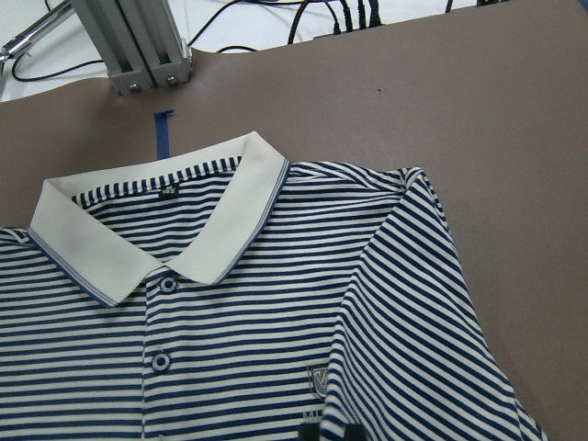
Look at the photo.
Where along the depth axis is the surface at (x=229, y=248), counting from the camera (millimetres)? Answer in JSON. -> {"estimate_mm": 285}
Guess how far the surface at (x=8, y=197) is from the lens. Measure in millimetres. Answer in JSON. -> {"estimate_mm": 337}
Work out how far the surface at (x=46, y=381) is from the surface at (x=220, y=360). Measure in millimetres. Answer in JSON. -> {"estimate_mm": 109}
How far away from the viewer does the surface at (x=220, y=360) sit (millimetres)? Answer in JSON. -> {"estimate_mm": 259}
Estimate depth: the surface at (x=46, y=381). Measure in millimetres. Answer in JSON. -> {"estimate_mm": 260}
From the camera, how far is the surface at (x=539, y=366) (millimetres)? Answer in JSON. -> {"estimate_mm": 246}
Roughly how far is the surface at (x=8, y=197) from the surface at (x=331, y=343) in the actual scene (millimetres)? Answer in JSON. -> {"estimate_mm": 278}
